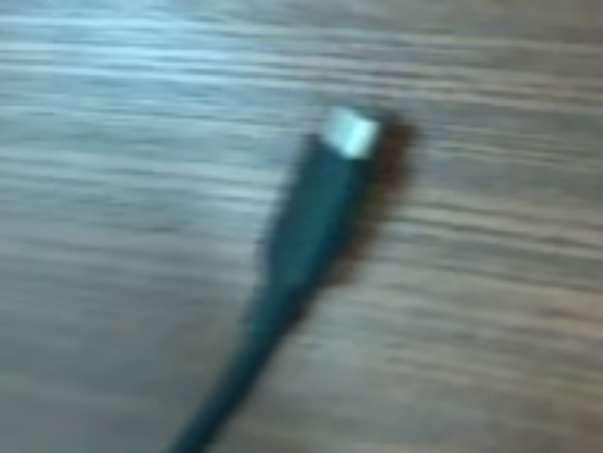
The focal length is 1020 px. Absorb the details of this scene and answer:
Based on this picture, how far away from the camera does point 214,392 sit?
7.18 inches

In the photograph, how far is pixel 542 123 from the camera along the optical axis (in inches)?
6.38

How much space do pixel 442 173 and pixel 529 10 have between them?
0.029 meters

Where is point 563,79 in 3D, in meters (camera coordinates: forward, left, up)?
(0.161, -0.041, 0.023)

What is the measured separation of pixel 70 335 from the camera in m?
0.193

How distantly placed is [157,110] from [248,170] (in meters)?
0.021

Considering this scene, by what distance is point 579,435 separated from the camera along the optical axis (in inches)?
6.35

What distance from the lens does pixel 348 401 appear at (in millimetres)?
174

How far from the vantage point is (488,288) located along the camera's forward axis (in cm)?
16.6

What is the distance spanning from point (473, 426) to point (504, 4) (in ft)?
0.224

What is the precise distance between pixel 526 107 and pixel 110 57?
77 millimetres

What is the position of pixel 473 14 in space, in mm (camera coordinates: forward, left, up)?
(165, -28, 34)

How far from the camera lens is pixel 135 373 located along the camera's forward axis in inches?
7.40

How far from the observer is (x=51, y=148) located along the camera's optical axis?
0.633 ft

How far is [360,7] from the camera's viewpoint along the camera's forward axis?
0.171m

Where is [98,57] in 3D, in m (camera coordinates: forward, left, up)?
(0.189, 0.038, 0.032)

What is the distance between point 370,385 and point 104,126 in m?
0.069

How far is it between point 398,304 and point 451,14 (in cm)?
4.9
